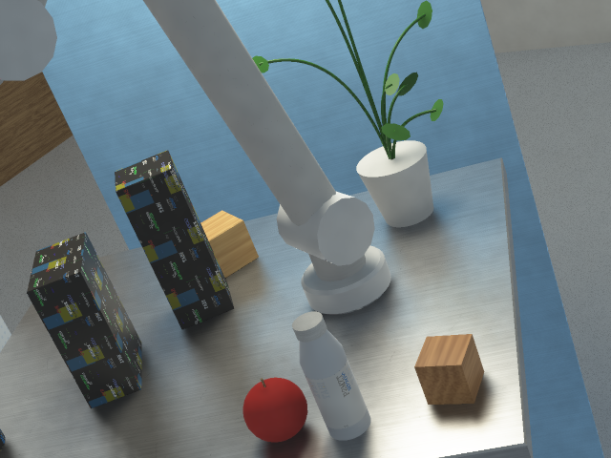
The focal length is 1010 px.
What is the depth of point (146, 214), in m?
1.206
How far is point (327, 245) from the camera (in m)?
1.135
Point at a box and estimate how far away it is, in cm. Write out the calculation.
Location: (173, 239)
Opposite edges: (138, 162), (207, 319)
Apparent size = √((207 - 138)² + (319 - 162)²) = 171 px
Actual size ≈ 21.4 cm
Distance from the camera = focal length · actual size / apparent size = 1010 · 21.4 / 171 = 126.4 cm
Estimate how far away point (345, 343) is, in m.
1.129
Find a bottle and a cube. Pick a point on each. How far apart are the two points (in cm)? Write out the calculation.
Bottle: at (330, 378), depth ≈ 94.8 cm
Cube: at (450, 369), depth ≈ 95.3 cm
Difference across the image ≈ 11.2 cm
Depth difference = 95.3 - 94.8 = 0.5 cm
Straight-line distance = √(difference across the image² + depth difference²) = √(11.2² + 0.5²) = 11.2 cm
